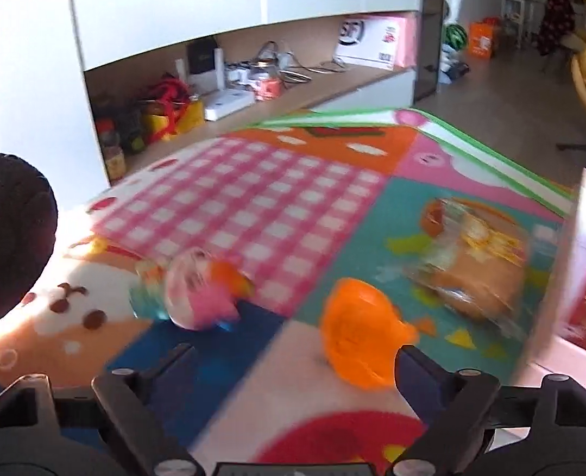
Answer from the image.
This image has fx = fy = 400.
### What's the camera's distance to pixel x=403, y=37? In centimeters, please.
170.7 centimeters

### Find the depth of pixel x=268, y=162. In centimeters, please.
38.5 centimeters

### Compute the norm of the vector from pixel x=403, y=37 to pixel x=268, y=162. In centimeters, please.
168.1 centimeters

### distance camera pixel x=317, y=74
In centimeters, please.
161.6 centimeters

